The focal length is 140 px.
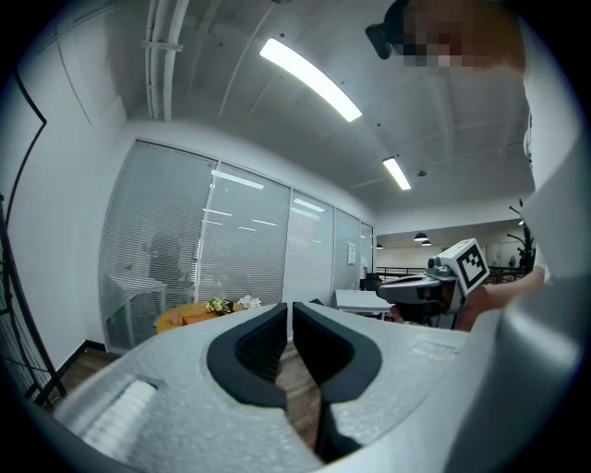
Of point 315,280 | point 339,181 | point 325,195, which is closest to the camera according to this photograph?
point 315,280

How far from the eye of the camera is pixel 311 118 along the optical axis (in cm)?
202.6

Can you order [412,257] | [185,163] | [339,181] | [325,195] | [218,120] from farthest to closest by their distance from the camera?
[412,257] → [339,181] → [325,195] → [218,120] → [185,163]

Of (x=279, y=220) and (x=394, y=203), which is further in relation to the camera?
(x=394, y=203)

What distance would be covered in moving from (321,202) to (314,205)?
235 millimetres

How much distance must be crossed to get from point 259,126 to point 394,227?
172.43 inches

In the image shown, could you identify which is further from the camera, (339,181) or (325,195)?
(339,181)

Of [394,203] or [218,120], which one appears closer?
[218,120]

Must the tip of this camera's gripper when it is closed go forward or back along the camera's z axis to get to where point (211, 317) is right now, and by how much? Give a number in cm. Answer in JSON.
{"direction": "forward", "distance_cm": 74.2}

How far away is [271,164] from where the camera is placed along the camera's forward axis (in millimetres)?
2027

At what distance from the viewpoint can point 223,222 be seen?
1554 mm

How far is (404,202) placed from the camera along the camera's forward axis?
143.28 inches

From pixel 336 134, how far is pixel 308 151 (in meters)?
0.647

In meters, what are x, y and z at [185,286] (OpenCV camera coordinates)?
(-1.150, 0.561, 1.222)

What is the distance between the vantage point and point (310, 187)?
2508 mm

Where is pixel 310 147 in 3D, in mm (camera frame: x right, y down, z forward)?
(368, -1811, 2612)

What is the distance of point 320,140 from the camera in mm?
2492

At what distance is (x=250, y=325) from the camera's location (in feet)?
0.229

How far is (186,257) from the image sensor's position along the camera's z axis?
4.178ft

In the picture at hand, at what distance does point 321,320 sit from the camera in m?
0.077

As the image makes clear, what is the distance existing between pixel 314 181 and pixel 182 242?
2.365 meters

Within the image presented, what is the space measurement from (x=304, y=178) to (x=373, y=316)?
3.227 metres

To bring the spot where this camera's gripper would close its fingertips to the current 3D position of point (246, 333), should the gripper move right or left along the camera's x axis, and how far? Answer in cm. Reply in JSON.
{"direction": "left", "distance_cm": 3.2}

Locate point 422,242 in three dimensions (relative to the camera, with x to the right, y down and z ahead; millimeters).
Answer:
(4356, 273, 3703)

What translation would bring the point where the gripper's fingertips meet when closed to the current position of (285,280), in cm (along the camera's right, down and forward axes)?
(-11.5, 62.8, 189.3)

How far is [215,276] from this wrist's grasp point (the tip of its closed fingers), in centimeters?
165.4

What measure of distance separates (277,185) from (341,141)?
1710 mm
